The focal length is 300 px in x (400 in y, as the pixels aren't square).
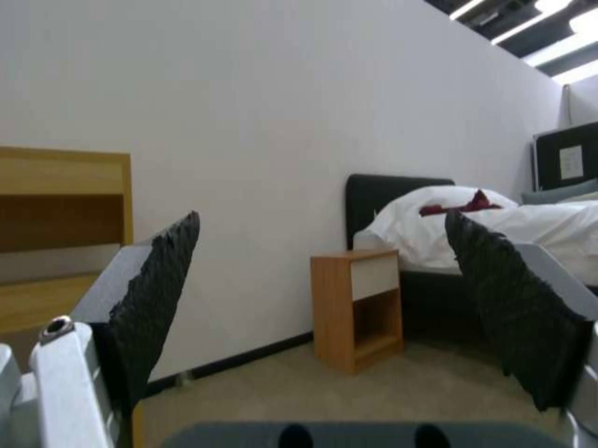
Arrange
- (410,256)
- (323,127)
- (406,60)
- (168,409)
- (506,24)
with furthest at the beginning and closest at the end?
1. (506,24)
2. (406,60)
3. (323,127)
4. (410,256)
5. (168,409)

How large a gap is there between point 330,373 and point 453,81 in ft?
8.410

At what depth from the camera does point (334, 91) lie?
214.7cm

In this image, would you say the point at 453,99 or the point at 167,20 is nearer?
the point at 167,20

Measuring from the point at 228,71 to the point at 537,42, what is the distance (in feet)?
22.251

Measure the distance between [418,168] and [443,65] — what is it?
892 mm

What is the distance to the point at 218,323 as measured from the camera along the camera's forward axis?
1628mm

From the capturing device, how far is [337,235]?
6.975 feet

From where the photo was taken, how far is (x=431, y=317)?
162.3cm

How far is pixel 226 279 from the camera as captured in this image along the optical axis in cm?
166.7

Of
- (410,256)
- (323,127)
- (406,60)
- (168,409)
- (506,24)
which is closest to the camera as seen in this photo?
(168,409)

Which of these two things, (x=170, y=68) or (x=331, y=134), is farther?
(x=331, y=134)

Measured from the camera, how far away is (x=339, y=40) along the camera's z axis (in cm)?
218.9

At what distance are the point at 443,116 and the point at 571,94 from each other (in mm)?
3166

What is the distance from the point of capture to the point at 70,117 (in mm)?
1320

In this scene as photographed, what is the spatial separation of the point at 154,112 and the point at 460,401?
1681mm

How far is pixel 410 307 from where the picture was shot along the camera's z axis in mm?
1721

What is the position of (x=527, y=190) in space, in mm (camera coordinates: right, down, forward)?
(2854, -318, 3786)

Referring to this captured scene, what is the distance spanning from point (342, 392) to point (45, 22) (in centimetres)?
175.3

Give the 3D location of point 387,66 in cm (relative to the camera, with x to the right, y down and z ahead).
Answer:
(71.2, -96.5, 246.1)

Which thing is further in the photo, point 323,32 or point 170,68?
point 323,32

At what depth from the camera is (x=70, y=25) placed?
1.340 m

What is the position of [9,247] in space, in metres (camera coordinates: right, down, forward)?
(-1.116, 0.068, 1.163)
